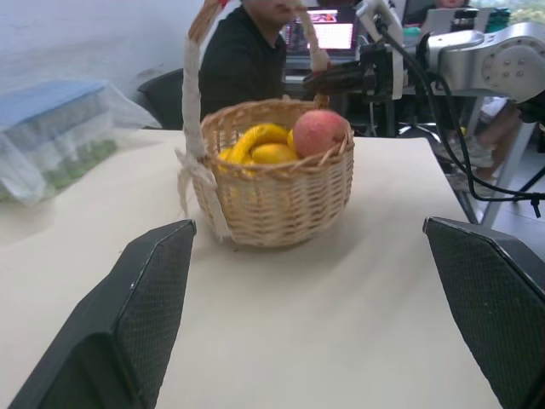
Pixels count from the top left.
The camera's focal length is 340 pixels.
Operator: Which is nearer to us in this shot, pixel (136, 345) or pixel (350, 257)?
Robot: pixel (136, 345)
Operator: I'm wondering how far pixel (519, 270) is from pixel (167, 234). I need it in cm. Leave out the unit.
Robot: 7.7
Operator: From the camera, how far is pixel (507, 392), in cm? Leave out the unit.
Robot: 6.8
Operator: Verify: pixel (453, 239) has smaller depth from the camera than pixel (519, 270). Write 1 for yes and 0 for no.
Robot: 0
Operator: Range to pixel (167, 234), in cm? Leave out the unit.
Robot: 8.3
Operator: Depth to pixel (321, 95), please. I need it in cm. Leave out the unit.
Robot: 41.0
Operator: Between pixel (453, 239) and pixel (321, 95), what's the distance, in cm? Leave out the unit.
Robot: 35.3
